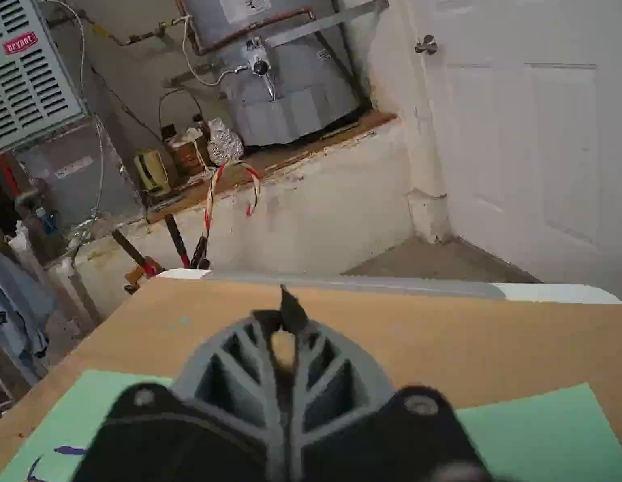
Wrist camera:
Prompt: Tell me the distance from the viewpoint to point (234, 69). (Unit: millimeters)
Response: Around 1561 mm

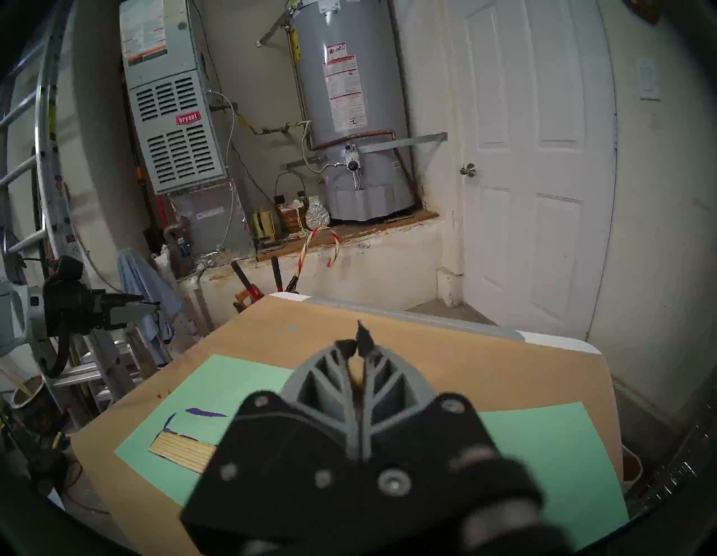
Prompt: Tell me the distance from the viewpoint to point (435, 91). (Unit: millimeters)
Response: Around 1415 mm

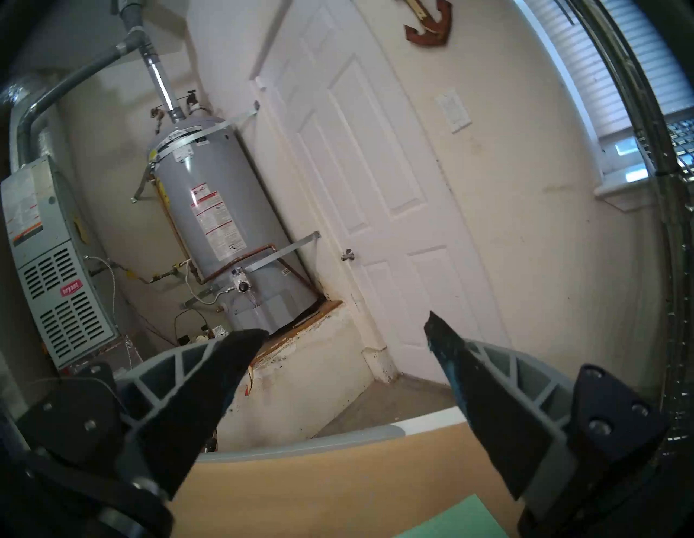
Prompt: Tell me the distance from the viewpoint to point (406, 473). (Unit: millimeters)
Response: Around 255 mm

